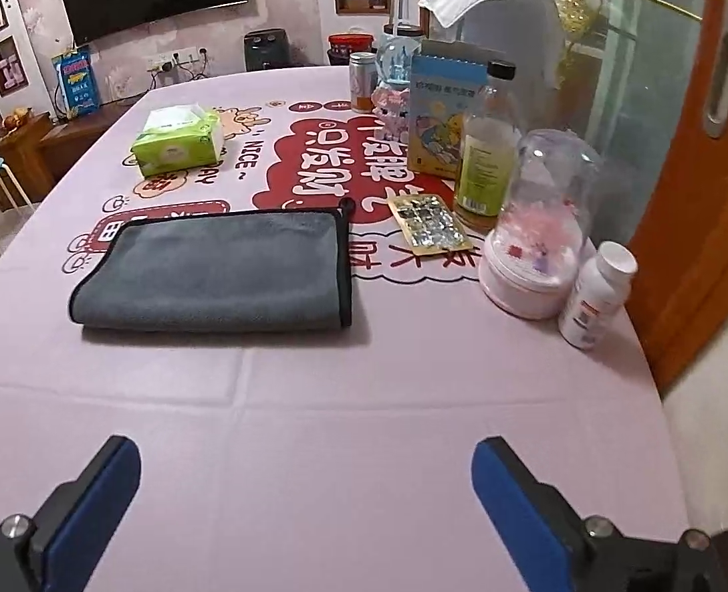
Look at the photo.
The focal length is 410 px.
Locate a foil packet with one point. (428, 223)
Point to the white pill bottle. (595, 297)
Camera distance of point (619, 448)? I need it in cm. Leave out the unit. 30.1
